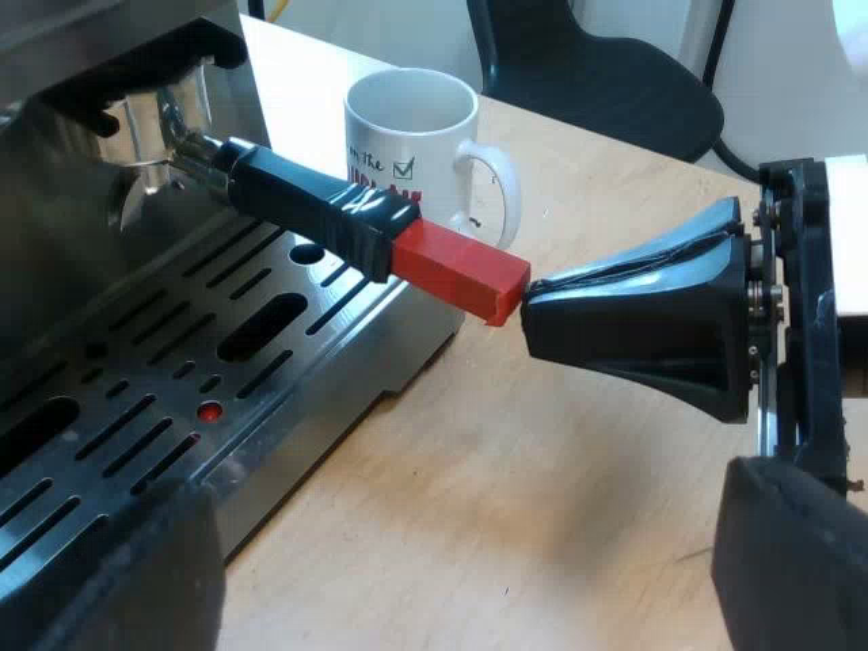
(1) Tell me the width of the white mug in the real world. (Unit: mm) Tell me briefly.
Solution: Probably around 75 millimeters.
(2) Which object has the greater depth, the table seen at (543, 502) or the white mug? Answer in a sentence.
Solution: I'd go with the white mug.
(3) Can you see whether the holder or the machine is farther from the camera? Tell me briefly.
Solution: The machine, by depth.
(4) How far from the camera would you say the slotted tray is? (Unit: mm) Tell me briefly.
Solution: Close to 362 millimeters.
